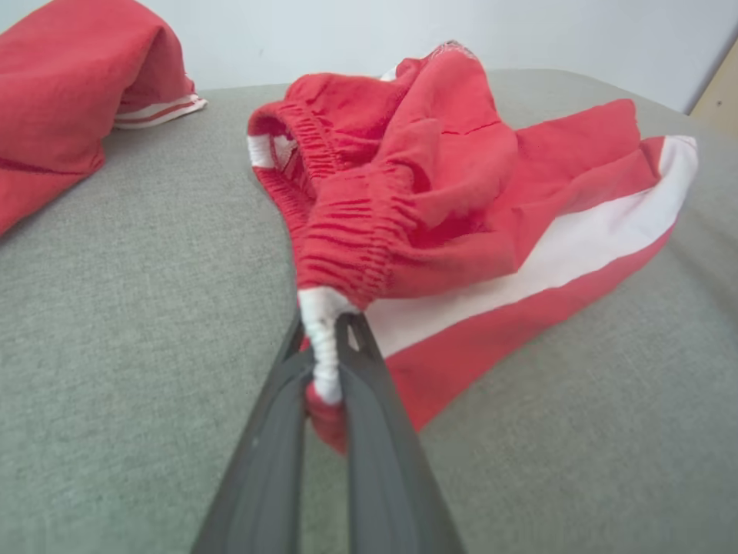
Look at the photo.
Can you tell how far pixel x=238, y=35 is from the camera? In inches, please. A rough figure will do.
Around 20 in.

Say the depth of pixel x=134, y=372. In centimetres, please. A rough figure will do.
Close to 13 cm.

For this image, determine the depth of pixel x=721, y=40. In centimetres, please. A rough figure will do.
Somewhere near 102 cm.

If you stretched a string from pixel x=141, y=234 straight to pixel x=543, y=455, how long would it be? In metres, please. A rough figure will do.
Best guess: 0.21 m.

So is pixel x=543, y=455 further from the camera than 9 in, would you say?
Nope

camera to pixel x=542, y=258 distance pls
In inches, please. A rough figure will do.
8 in, roughly.

